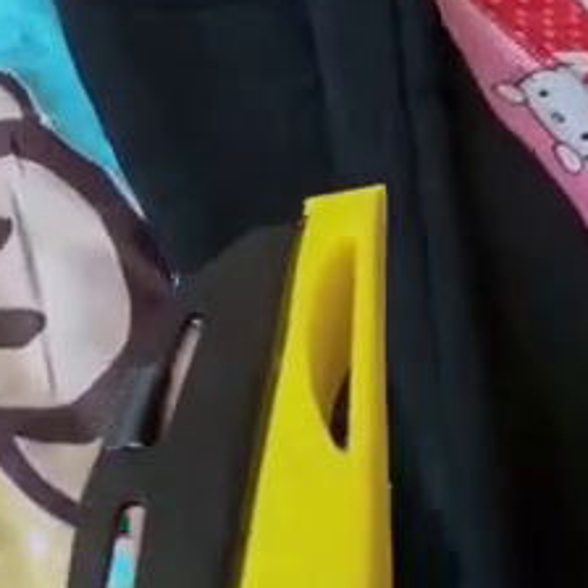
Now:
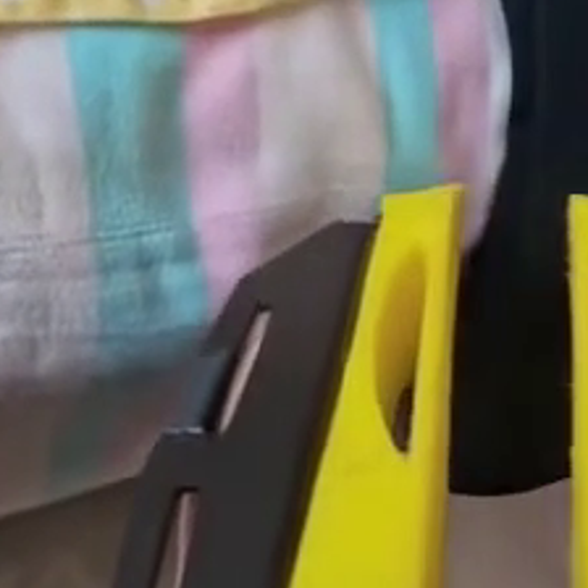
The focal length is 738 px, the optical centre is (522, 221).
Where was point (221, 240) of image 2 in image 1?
out of view
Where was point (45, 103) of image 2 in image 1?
out of view
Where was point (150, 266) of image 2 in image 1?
out of view
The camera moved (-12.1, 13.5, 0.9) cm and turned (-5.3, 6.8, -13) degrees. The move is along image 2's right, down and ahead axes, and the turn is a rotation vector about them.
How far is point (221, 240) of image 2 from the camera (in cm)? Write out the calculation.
Same point in image 1: out of view, so can't triangulate
Depth: about 16.8 cm
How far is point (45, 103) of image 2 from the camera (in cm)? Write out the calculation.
Same point in image 1: out of view, so can't triangulate
Depth: about 13.2 cm
